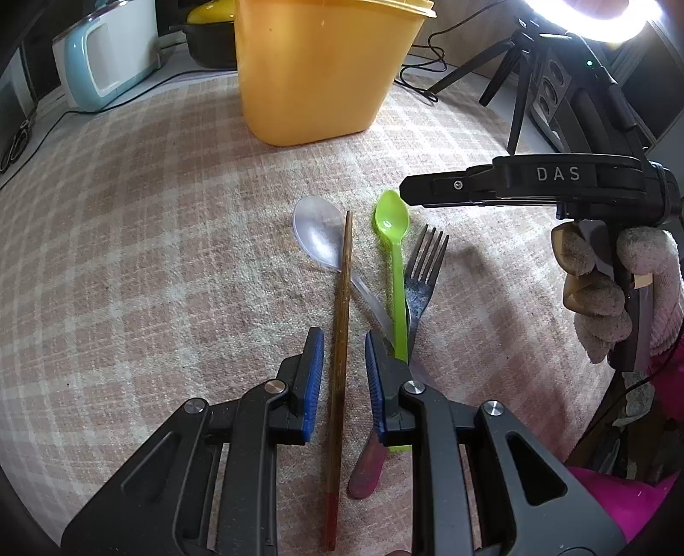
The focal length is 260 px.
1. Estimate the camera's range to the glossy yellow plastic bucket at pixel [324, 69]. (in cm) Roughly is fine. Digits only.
14
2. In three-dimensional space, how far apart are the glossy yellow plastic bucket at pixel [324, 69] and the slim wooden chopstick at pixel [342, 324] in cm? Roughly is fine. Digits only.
17
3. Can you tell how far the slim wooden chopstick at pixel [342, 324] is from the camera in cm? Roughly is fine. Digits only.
15
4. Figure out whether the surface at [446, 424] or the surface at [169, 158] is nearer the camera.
surface at [446, 424]
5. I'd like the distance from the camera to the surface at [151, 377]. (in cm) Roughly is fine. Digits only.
11
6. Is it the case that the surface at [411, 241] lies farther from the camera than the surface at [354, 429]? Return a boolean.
true
